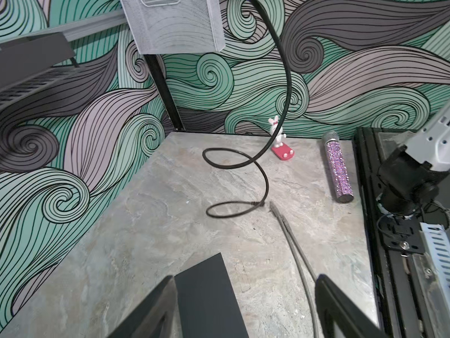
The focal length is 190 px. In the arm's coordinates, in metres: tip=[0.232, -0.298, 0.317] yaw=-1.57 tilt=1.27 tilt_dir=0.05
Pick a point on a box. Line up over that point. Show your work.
Box: at (207, 298)
Going straight down, the gripper lands: below the image
Error right in the image ≈ -0.114 m
Error up in the image ≈ 0.070 m
Image right, in the arm's axes = (cos(yaw), sin(yaw)) = (cos(-1.57), sin(-1.57)) = (0.001, -1.000)
Image up, in the arm's axes = (-sin(yaw), cos(yaw)) = (1.000, 0.001)
Move = error right · image right + error up · image up = -0.114 · (0.001, -1.000) + 0.070 · (1.000, 0.001) = (0.070, 0.114) m
Target = tip + move = (0.232, -0.298) + (0.070, 0.114) = (0.302, -0.184) m
Length of the move = √(0.070² + 0.114²) = 0.134 m
Lined up to begin with (within 0.02 m)? 0.134 ≥ 0.02, so no
